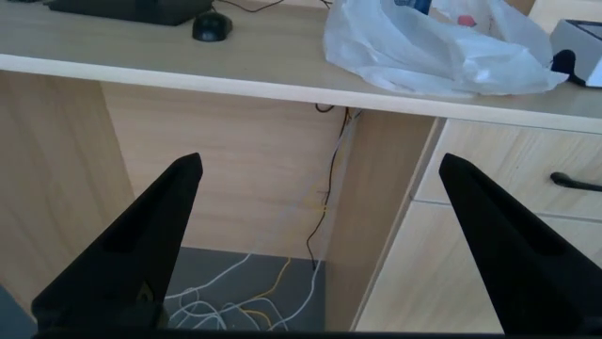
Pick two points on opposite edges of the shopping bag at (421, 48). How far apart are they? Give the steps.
Actual size ≈ 29.0 cm
Endpoints: (324, 48), (550, 48)
Apparent size = 550 - 324 = 226 px
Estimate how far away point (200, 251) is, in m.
1.246
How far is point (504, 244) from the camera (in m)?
0.089
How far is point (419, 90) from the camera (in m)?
0.346
